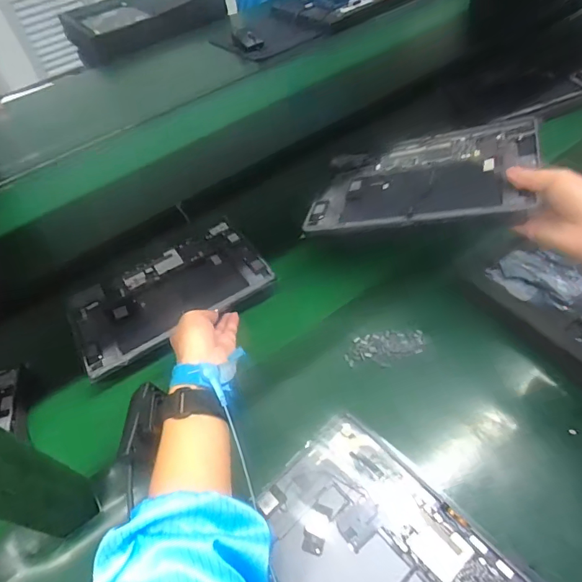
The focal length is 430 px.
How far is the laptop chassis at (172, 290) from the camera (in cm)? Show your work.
Edge pixels: (75, 343), (255, 249)
Actual size ≈ 27.3 cm
Apparent size = √((255 - 75)² + (343 - 249)²) = 203 px
Depth = focal length × actual size / apparent size = 430 × 27.3 / 203 = 57.8 cm
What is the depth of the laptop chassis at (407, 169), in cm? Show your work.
Edge pixels: (328, 187), (542, 163)
Actual size ≈ 25.9 cm
Apparent size = √((542 - 328)² + (187 - 163)²) = 215 px
Depth = focal length × actual size / apparent size = 430 × 25.9 / 215 = 51.8 cm
